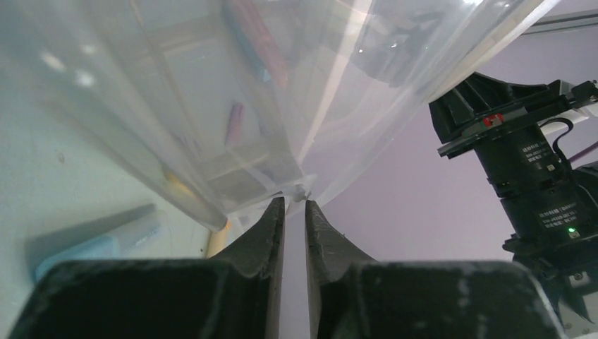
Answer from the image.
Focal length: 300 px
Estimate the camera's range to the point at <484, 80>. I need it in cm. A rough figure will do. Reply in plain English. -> It's roughly 29 cm from the lens.
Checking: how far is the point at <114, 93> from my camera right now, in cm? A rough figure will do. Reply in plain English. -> About 21 cm from the camera.
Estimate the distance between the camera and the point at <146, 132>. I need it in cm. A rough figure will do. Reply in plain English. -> I'd estimate 24 cm.
